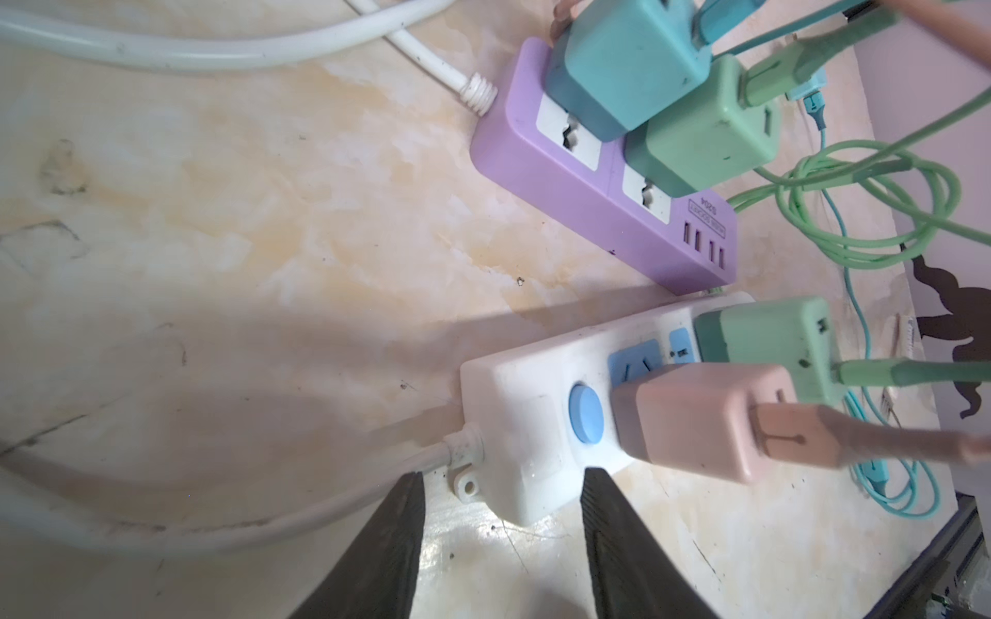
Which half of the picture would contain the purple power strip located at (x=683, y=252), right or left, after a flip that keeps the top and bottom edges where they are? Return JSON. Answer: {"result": "left"}
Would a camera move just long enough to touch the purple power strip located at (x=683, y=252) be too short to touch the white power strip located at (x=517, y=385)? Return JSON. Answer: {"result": "no"}
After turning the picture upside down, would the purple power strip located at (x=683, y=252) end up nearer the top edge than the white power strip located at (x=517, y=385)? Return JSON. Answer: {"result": "no"}
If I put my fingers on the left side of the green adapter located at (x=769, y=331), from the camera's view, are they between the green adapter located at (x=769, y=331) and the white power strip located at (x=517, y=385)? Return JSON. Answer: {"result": "yes"}
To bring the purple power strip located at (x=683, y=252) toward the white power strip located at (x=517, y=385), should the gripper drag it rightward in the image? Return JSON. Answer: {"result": "no"}
